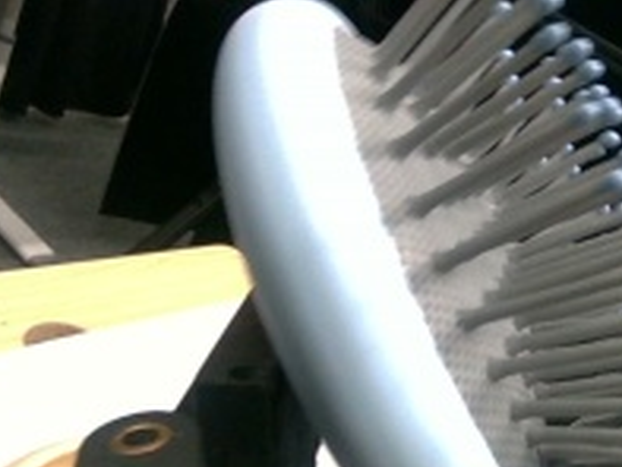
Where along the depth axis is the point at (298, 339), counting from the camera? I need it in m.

Around 0.082 m.

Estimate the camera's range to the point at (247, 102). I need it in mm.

Roughly 84 mm from the viewpoint.

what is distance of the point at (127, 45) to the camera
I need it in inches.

Looks like 95.5 in.

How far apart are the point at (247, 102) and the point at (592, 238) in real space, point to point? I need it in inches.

About 2.2 in apart.

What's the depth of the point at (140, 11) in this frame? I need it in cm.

Close to 237.1 cm.

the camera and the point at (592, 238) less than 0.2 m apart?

Yes.

